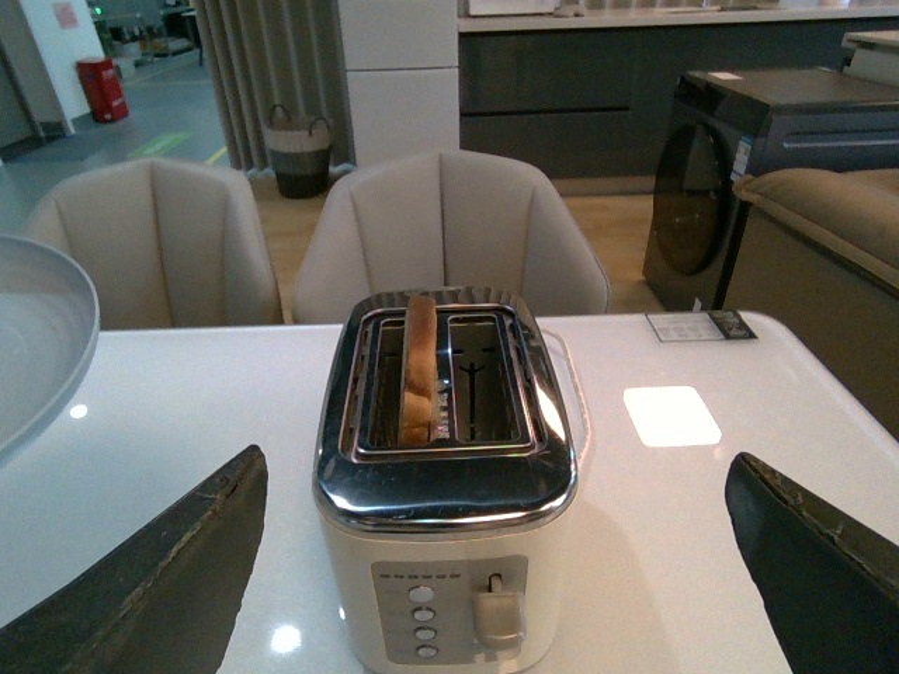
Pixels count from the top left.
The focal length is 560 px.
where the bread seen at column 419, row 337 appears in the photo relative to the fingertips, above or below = above
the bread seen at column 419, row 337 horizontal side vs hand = left
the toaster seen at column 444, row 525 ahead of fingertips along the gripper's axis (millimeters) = 121
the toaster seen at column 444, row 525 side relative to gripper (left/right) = left
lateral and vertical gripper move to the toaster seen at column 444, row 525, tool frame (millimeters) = left 11; down 150
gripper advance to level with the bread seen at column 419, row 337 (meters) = 0.23
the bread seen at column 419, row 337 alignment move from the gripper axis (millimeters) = left 28; down 103
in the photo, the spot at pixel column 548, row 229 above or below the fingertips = above
